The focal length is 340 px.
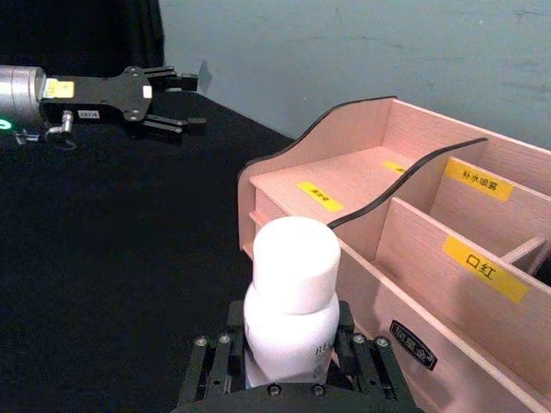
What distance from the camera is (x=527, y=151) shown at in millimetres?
263

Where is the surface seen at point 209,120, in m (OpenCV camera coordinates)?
(-0.129, -0.173, 0.683)

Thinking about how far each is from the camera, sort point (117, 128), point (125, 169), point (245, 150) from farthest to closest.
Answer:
point (117, 128) → point (245, 150) → point (125, 169)

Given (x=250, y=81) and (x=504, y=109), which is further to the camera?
(x=250, y=81)

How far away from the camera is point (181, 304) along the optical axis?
289mm

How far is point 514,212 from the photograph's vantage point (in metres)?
0.233

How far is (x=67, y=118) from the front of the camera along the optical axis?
312 millimetres

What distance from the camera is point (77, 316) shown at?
27.3cm

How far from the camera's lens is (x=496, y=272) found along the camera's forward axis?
19.3 cm

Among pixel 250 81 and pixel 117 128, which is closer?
pixel 117 128

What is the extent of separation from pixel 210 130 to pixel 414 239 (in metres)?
0.484

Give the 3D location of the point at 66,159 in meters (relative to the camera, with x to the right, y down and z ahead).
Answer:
(-0.311, -0.071, 0.505)

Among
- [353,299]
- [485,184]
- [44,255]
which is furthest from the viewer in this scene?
[44,255]

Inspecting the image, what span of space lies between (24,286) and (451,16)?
493 millimetres

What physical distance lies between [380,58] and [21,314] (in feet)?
1.544

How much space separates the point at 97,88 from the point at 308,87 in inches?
12.90

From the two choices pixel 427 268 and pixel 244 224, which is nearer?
pixel 427 268

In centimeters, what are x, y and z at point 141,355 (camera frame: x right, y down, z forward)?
(-9.7, 11.0, 24.8)

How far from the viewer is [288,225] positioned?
0.134 m

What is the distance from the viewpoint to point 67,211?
39.4 cm

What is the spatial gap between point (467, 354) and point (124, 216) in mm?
358

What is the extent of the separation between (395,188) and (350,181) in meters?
0.068

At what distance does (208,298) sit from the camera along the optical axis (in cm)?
29.7
